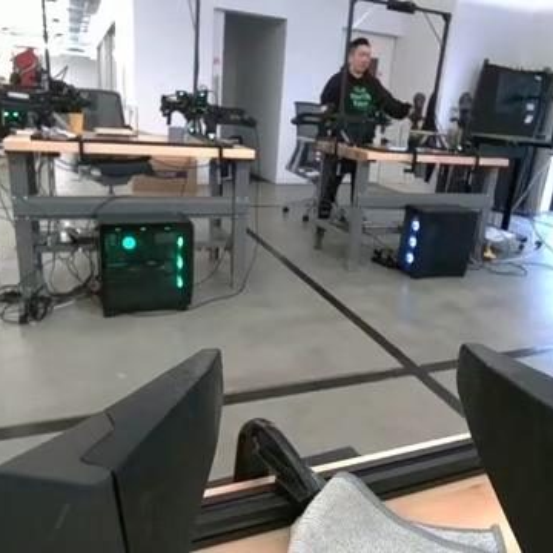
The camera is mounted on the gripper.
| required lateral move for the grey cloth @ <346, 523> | right |
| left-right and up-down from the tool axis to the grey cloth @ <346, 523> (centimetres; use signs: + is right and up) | 2, -17 |
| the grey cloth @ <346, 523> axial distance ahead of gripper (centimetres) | 13 |
